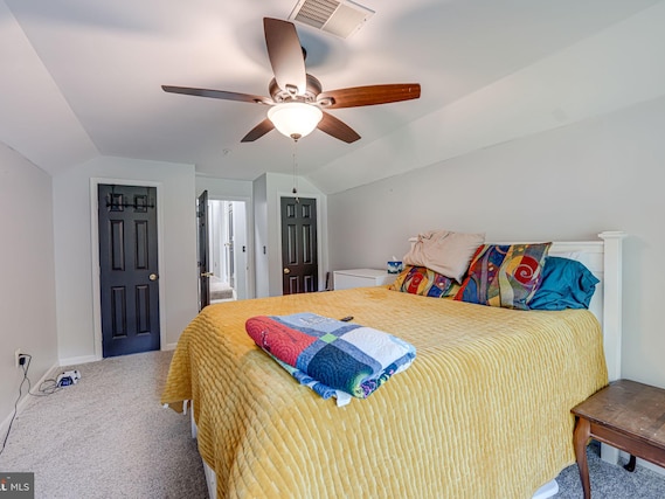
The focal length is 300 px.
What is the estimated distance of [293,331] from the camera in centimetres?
110

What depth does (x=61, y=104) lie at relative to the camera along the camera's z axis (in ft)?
6.98

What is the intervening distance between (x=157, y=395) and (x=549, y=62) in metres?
3.70

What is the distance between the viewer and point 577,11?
1449mm

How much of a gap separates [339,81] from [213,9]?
2.86 ft

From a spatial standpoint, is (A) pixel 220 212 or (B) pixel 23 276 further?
(A) pixel 220 212

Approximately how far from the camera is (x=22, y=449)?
1836mm

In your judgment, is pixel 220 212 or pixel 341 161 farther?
pixel 220 212

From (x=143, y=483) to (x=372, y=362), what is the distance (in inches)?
62.7

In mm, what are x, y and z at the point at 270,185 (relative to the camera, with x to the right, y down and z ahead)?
(-908, -939, 4390)

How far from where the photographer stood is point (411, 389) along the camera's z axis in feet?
3.12

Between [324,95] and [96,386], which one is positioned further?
[96,386]

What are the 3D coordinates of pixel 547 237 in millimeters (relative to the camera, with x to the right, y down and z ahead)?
(1571, -85, 2236)

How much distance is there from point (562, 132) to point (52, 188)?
4.67 metres

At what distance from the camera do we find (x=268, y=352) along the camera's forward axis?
107 centimetres

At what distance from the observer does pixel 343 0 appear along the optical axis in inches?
50.9

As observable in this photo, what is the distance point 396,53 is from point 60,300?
400 centimetres

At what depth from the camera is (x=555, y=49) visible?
1.75 metres

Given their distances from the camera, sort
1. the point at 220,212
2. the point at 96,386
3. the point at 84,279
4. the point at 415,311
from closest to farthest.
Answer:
the point at 415,311
the point at 96,386
the point at 84,279
the point at 220,212

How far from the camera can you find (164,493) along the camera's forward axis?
1.51 meters

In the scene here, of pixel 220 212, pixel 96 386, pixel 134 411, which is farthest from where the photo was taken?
pixel 220 212

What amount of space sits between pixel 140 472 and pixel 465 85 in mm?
3125

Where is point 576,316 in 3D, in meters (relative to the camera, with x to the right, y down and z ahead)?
(1.34, 0.37, 1.68)
